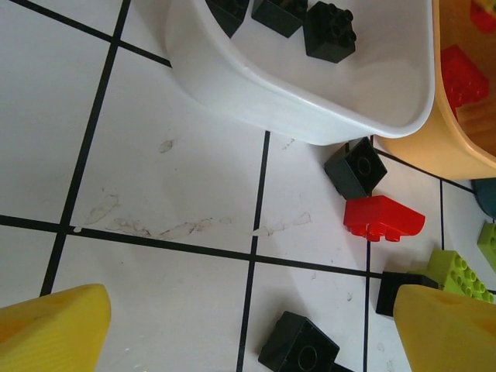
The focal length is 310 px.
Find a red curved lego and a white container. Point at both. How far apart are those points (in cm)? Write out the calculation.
Red curved lego: pixel (373, 217), depth ~ 20.0 cm
White container: pixel (257, 77), depth ~ 12.1 cm
Gap across the image ~ 10.1 cm
Depth gap = 20.0 - 12.1 = 7.9 cm
Distance = sqrt(gap across the image**2 + depth gap**2) = sqrt(10.1**2 + 7.9**2) = 12.8 cm
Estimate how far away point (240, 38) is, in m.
0.199
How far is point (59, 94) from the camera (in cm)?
14.4
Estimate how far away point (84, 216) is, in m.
0.141
